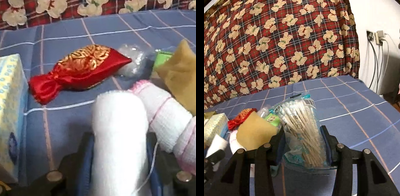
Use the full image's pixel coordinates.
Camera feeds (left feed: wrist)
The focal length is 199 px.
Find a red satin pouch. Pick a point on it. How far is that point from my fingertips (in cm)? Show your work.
Where the fingertips would meet: pixel (119, 140), depth: about 13.1 cm
Red satin pouch: pixel (81, 69), depth: about 21.9 cm
Forward = object depth - fingertip depth = 21.9 - 13.1 = 8.8 cm
Right of the fingertips: about -4.2 cm
Down from the fingertips: about -5.6 cm
Straight-line distance = sqrt(forward^2 + right^2 + down^2) = sqrt(8.8^2 + (-4.2)^2 + (-5.6)^2) = 11.2 cm
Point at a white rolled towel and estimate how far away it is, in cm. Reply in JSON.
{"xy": [117, 156], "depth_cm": 9.7}
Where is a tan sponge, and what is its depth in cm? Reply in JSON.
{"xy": [194, 82], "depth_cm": 14.5}
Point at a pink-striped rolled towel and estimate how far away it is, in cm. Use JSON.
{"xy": [186, 136], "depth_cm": 13.2}
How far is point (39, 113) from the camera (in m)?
0.20
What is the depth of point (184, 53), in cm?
16.8
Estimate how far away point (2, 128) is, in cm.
13.0
